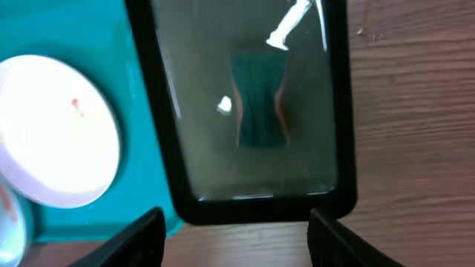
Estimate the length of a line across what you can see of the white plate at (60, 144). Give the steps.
True size ≈ 18.4 cm
Edge pixels: (60, 61), (60, 206)
Apparent size = 206 - 61 = 145 px
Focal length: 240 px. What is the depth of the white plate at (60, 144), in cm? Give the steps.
Depth = focal length × true size / apparent size = 240 × 18.4 / 145 = 30.5 cm
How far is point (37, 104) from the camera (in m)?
0.29
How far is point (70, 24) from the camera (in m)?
0.27
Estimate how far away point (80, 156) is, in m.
0.30
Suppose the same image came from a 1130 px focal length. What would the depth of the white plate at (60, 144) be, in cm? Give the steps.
Depth = focal length × true size / apparent size = 1130 × 18.4 / 145 = 143.4 cm
